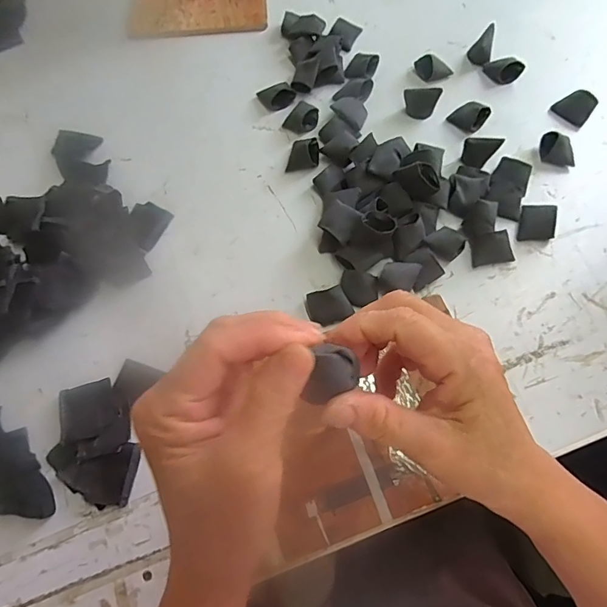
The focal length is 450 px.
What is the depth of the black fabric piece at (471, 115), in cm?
55.6
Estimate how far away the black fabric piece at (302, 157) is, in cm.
53.5
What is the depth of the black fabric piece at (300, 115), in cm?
56.1
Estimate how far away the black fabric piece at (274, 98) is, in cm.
57.5
